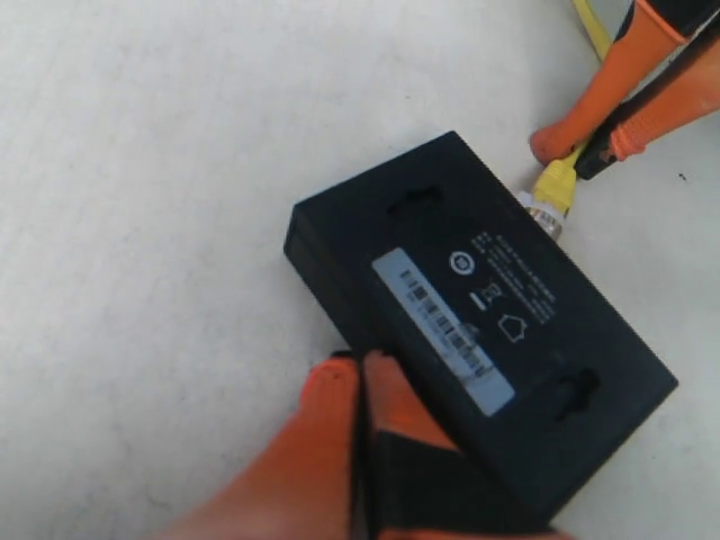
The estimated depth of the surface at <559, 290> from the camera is 12.3 cm.
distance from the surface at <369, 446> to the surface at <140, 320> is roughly 5.9 cm
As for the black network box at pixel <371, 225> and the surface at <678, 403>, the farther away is the surface at <678, 403>.
